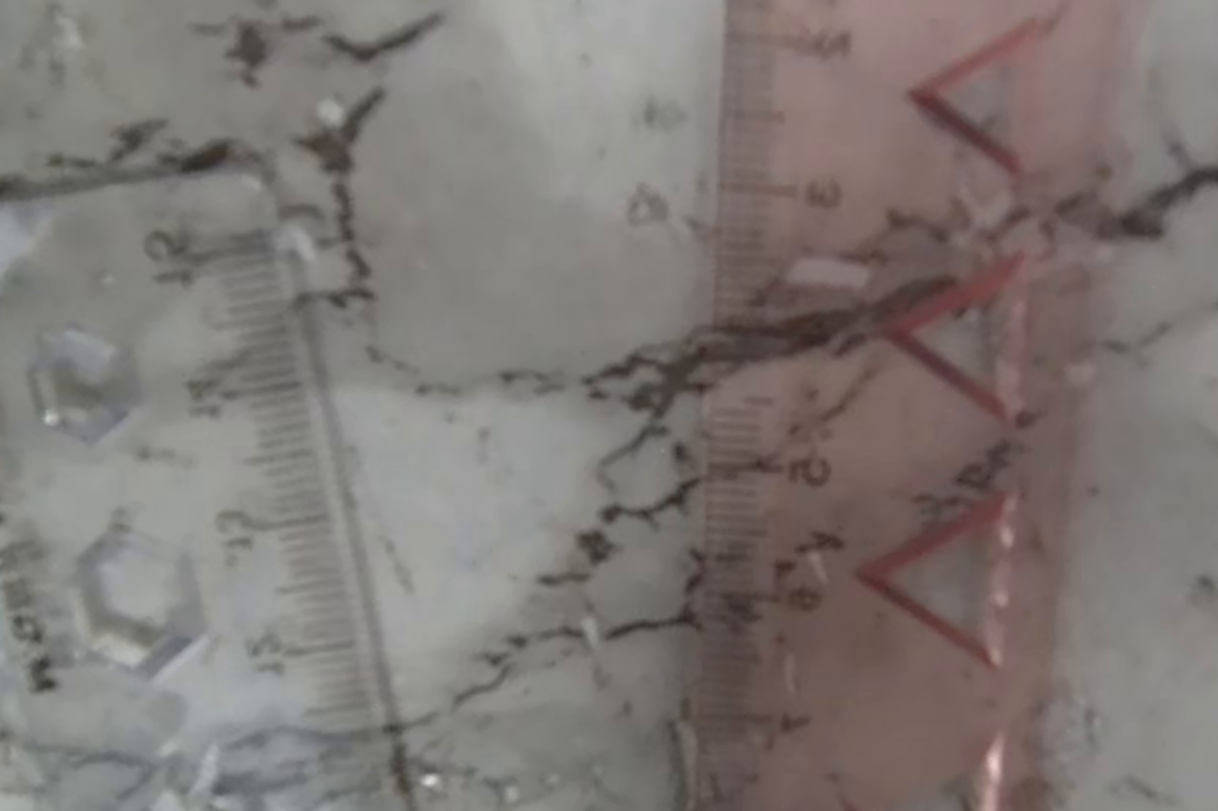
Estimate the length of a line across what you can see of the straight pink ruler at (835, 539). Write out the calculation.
True size ≈ 3.0 cm
Edge pixels: (698, 529), (1064, 557)
Size in the image = √((1064 − 698)² + (557 − 529)²) = 367 px
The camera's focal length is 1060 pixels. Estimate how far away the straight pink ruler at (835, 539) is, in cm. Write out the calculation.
Distance = focal length × true size ÷ size in the image = 1060 × 3.0 ÷ 367 = 8.7 cm
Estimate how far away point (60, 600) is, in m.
0.088
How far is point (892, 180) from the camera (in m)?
0.082
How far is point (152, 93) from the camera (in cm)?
8.1
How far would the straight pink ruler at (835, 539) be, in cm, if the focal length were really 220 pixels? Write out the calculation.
Distance = focal length × true size ÷ size in the image = 220 × 3.0 ÷ 367 = 1.8 cm
